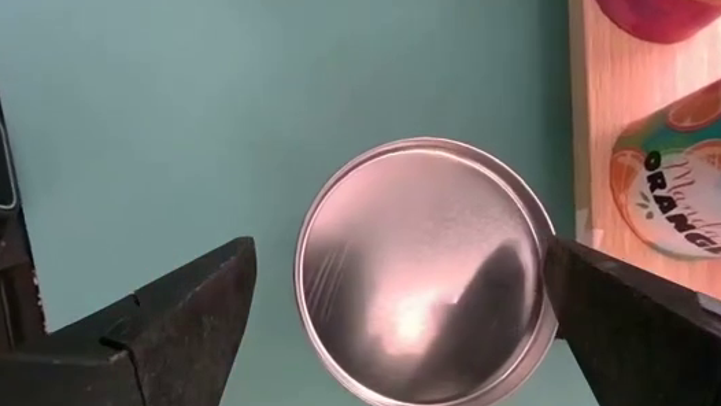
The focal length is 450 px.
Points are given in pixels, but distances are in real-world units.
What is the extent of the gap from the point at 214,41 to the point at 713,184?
21.3cm

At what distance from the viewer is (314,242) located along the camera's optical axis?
0.369 feet

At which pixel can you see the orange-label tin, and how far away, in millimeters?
(713, 159), 134 millimeters

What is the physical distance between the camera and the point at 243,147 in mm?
209

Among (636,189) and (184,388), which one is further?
(636,189)

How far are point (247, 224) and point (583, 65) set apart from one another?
0.542 feet

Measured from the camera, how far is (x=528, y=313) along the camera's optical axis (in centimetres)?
11.2

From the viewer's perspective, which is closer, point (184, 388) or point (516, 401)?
point (184, 388)

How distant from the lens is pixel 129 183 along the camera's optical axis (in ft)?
0.656

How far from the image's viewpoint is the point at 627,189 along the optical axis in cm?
17.1

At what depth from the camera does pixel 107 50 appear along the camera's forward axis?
0.690 feet

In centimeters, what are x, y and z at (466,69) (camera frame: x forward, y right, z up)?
(22.8, 5.5, 7.0)

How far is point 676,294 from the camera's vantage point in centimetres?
7.4

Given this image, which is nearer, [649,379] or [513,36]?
[649,379]

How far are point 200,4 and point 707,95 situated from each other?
8.62 inches

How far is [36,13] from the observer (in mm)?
210

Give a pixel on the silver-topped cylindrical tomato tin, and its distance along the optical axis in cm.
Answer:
(421, 277), 11.6 cm

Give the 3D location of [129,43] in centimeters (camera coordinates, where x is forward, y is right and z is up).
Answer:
(21.2, -11.1, 7.7)
